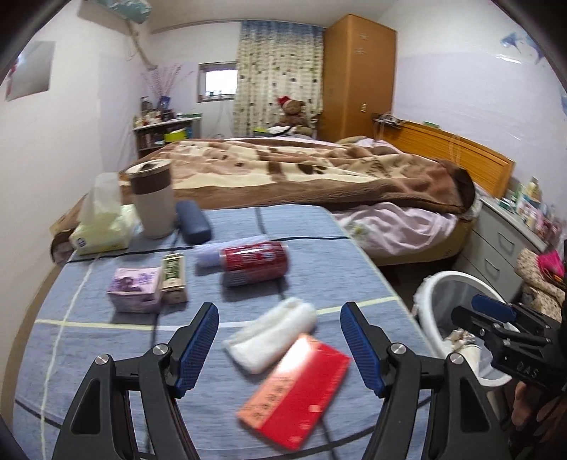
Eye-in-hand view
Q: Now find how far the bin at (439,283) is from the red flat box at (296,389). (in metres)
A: 0.307 metres
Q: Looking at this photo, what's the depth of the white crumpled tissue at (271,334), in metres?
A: 0.205 metres
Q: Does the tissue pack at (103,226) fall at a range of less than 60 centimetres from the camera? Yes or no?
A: Yes
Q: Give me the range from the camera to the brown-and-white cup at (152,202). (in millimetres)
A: 321 millimetres
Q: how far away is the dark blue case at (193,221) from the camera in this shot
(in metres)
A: 0.371 metres
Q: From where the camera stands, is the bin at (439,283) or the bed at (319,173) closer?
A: The bin
